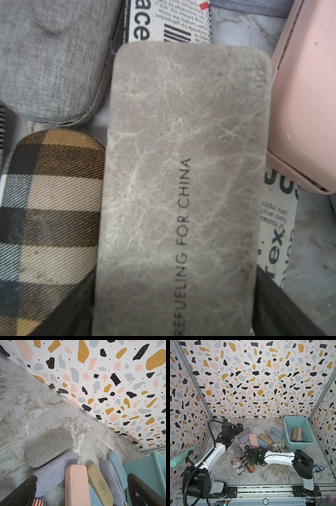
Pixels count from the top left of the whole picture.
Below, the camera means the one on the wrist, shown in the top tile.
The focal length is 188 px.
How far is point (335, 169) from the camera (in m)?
0.096
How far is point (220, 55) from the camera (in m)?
0.075
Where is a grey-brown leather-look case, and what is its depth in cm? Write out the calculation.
Pixel: (183, 145)
Edge pixels: (103, 186), (260, 198)
Apparent size = √((260 − 103)² + (198 − 186)²) = 157 px
Actual size ≈ 6.3 cm
Depth = focal length × actual size ÷ apparent size = 188 × 6.3 ÷ 157 = 7.5 cm
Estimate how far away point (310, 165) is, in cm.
9.6
